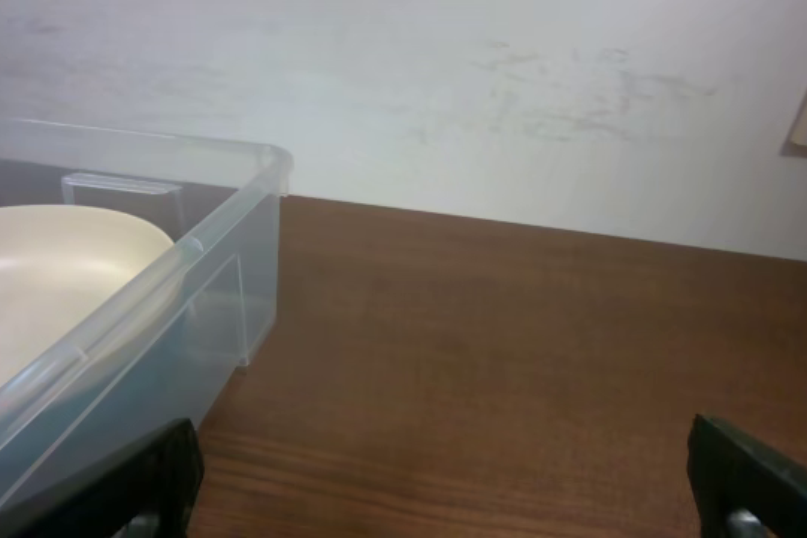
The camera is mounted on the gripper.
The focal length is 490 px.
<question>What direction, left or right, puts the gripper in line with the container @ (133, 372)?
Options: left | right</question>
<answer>left</answer>
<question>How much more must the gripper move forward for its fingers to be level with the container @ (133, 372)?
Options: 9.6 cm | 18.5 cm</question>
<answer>9.6 cm</answer>
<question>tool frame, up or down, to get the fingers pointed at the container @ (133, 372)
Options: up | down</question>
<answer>down</answer>
